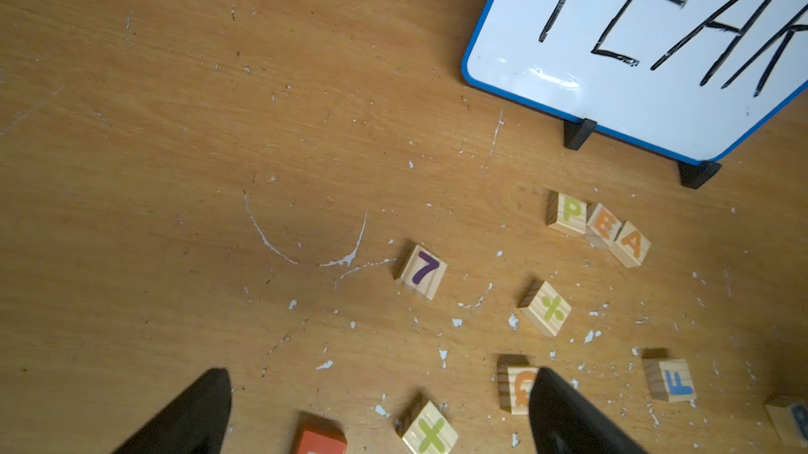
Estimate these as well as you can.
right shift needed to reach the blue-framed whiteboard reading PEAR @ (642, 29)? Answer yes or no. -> yes
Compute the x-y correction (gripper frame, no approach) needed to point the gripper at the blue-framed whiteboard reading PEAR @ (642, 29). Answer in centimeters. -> right 23.5 cm; up 9.4 cm
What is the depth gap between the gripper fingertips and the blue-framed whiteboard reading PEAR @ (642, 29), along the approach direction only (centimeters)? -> ~24.0 cm
